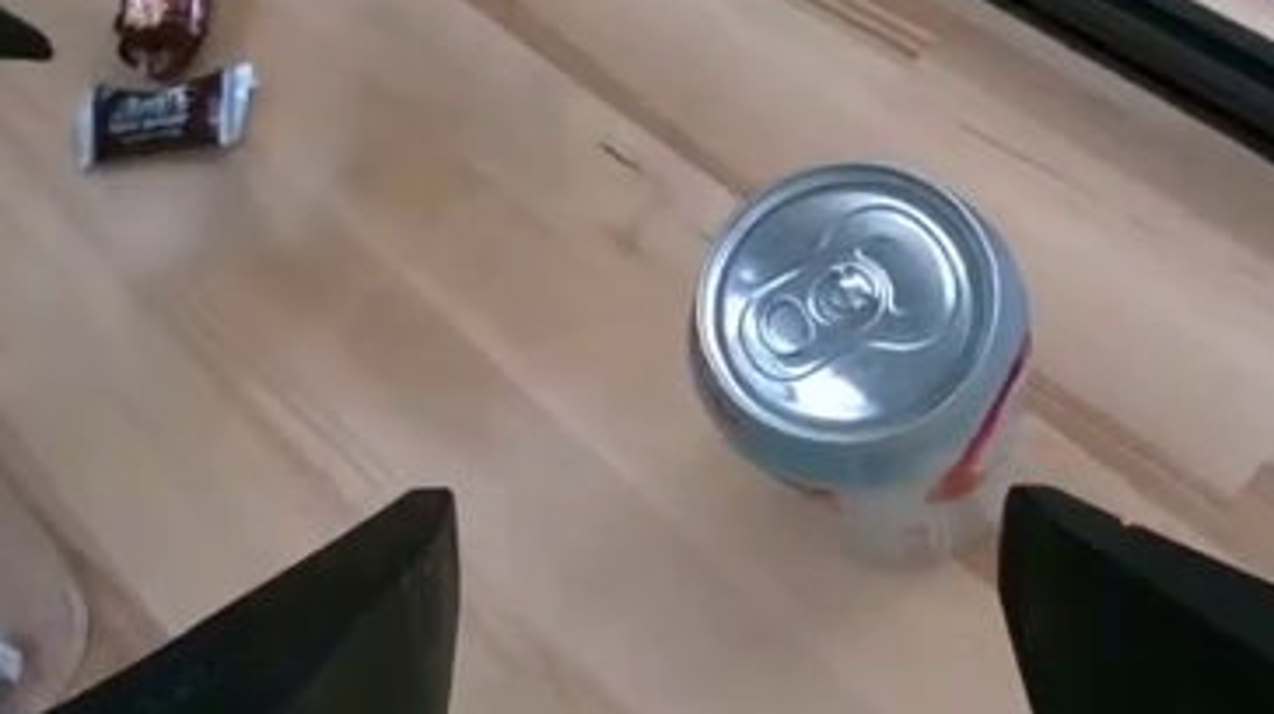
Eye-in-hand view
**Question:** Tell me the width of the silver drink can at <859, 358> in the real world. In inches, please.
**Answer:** 2.3 inches

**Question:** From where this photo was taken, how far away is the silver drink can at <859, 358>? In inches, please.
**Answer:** 7.9 inches

